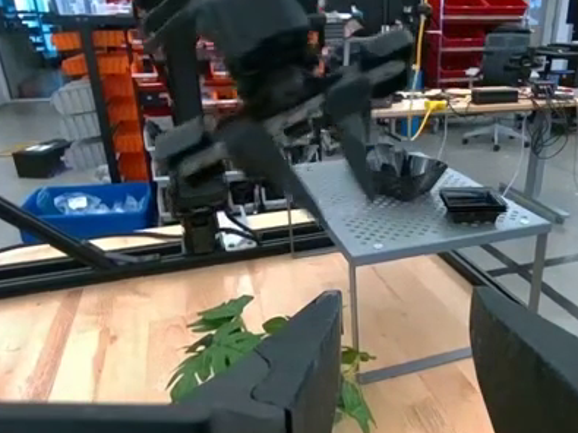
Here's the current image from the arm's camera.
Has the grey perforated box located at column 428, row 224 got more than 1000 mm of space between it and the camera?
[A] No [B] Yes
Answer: A
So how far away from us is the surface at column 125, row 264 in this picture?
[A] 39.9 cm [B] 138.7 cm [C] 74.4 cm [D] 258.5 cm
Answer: C
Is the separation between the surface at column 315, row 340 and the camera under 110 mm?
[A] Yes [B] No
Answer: A
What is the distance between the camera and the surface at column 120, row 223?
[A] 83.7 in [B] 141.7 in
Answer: A
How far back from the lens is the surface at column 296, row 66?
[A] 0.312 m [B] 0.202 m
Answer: A
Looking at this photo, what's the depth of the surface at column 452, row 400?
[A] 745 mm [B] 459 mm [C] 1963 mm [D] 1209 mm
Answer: B
